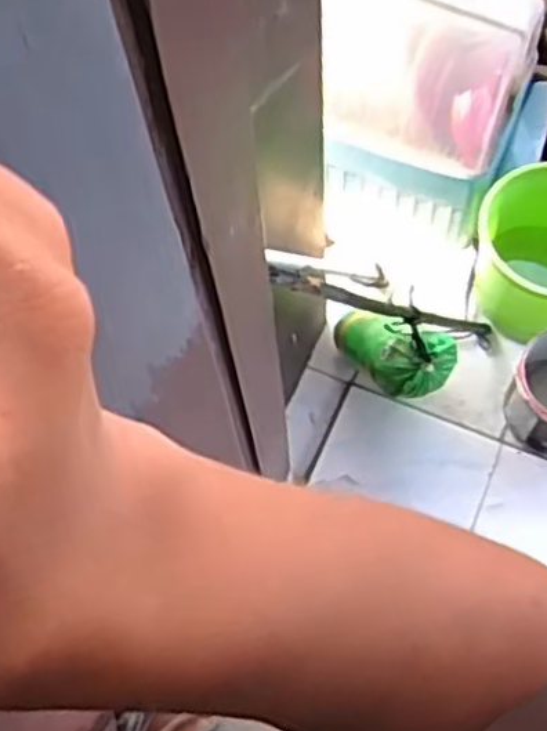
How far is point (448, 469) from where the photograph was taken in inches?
60.68

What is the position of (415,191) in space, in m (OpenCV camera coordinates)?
(0.267, -0.328, 1.685)

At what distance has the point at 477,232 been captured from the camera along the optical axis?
164.2 cm

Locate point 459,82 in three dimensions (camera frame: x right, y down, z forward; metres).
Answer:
(0.316, -0.483, 1.510)

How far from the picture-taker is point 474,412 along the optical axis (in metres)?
1.665

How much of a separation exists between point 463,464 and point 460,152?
554mm

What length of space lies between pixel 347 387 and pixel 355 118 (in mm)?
488

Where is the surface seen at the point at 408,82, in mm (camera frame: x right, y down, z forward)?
(231, -486, 1526)

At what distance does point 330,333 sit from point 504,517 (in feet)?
1.505

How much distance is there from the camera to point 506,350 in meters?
1.658

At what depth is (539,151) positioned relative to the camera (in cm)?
172.9

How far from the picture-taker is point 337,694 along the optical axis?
8.50 inches

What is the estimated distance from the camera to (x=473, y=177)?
1610mm

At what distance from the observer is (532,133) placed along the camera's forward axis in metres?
1.737

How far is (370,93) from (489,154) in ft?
0.774

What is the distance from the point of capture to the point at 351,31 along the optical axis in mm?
1491
